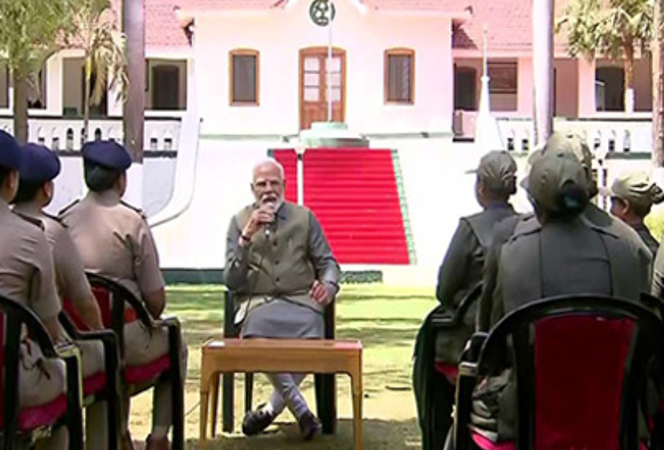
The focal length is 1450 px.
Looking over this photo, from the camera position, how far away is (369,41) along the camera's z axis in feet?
117

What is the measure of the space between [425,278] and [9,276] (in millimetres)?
14652

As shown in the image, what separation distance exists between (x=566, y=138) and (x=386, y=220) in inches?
698

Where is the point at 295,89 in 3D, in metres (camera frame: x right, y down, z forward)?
(-0.89, -3.35, 35.90)

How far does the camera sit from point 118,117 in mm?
30779

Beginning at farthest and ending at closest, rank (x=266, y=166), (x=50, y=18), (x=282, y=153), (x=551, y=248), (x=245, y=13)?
(x=245, y=13) → (x=282, y=153) → (x=50, y=18) → (x=266, y=166) → (x=551, y=248)

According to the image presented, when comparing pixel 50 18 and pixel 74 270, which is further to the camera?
pixel 50 18

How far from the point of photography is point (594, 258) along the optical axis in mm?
4713

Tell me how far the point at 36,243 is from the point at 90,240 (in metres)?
1.49

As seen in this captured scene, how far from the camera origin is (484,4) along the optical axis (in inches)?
1549

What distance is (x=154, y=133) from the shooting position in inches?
1173

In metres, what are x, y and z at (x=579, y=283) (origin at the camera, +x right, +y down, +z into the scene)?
(0.80, 0.19, 4.69)

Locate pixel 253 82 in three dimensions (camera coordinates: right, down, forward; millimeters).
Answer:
(-1952, -3517, 35940)

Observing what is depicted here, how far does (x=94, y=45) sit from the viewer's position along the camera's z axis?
1172 inches

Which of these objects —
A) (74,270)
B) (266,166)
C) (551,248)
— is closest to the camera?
(551,248)

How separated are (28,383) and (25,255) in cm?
46

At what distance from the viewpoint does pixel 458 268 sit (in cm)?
657

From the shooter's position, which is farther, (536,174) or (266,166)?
(266,166)

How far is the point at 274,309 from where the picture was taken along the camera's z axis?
787 cm

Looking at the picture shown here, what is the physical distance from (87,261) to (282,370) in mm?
1127

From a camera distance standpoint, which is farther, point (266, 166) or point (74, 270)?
point (266, 166)

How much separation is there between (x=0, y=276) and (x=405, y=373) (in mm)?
5675

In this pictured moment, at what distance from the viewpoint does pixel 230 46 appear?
117 ft
